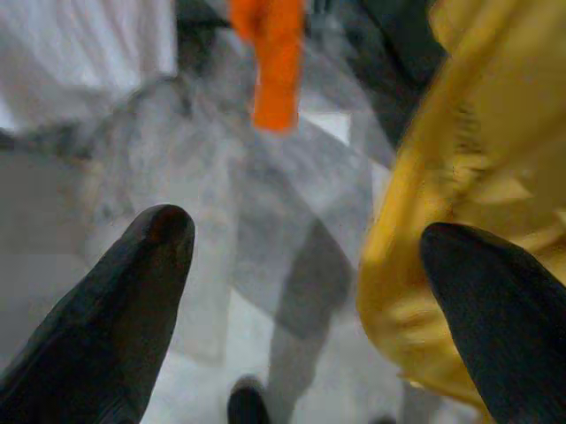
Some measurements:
> I need to know which is nearer the camera, the spot at (106, 26) or the spot at (322, 359).
A) the spot at (106, 26) B) the spot at (322, 359)
A
> From where the camera stands, is the spot at (122, 69) or the spot at (455, 248) closer?
A) the spot at (122, 69) B) the spot at (455, 248)
B
> What distance separates the spot at (330, 101) from the camera?
A) 60 cm B) 90 cm
B
> What depth would a depth sensor at the camera report for the spot at (151, 352)?
A) 14 cm B) 49 cm C) 26 cm D) 8 cm
D
